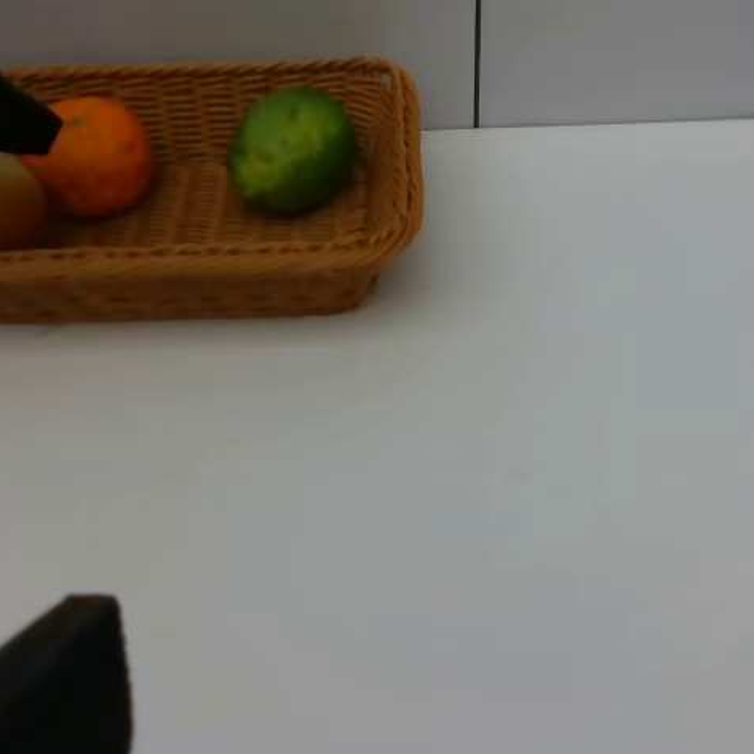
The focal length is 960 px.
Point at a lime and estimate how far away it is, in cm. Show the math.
Position in the image: (294, 144)
Endpoints: (266, 209), (323, 93)
Size in the image = √((323 − 266)² + (209 − 93)²) = 129 px
Real size ≈ 7.9 cm
Depth = focal length × real size / size in the image = 960 × 7.9 / 129 = 58.8 cm
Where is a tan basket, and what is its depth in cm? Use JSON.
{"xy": [187, 254], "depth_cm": 49.1}
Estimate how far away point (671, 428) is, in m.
0.491
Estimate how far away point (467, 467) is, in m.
0.475
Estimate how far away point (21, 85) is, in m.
0.612
